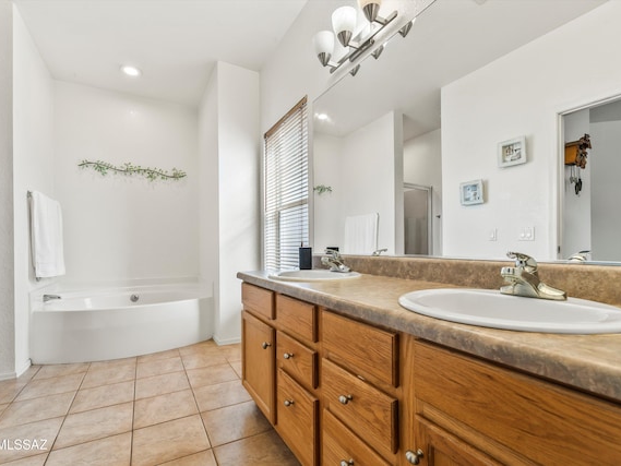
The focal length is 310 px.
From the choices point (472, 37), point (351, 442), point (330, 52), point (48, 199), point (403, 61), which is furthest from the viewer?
point (48, 199)

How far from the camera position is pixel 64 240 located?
3187mm

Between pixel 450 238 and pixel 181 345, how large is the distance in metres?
2.57

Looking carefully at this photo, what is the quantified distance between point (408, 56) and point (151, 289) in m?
3.40

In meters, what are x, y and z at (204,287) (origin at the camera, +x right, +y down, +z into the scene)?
(-1.23, 0.63, 3.50)

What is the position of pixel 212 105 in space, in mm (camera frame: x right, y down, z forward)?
(-1024, -1323, 3145)

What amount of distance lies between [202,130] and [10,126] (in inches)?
71.4

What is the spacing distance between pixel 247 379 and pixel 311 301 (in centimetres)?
95

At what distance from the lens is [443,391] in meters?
0.62

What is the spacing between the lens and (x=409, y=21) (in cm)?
144

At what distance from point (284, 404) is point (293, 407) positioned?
0.09m

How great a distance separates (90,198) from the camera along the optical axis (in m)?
3.32

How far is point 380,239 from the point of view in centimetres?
164

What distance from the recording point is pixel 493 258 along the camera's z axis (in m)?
1.10

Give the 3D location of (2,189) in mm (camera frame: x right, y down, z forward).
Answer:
(-2188, -309, 2105)

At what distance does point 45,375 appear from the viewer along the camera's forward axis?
2.17m

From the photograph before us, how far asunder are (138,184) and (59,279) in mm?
1286

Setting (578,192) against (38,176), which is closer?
(578,192)

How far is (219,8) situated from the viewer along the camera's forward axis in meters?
2.30

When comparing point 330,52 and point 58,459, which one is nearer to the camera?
point 58,459

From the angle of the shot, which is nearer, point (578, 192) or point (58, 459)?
point (578, 192)

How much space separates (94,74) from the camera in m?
3.12

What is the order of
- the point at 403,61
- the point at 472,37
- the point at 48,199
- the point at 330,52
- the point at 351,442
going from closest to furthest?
the point at 351,442, the point at 472,37, the point at 403,61, the point at 330,52, the point at 48,199
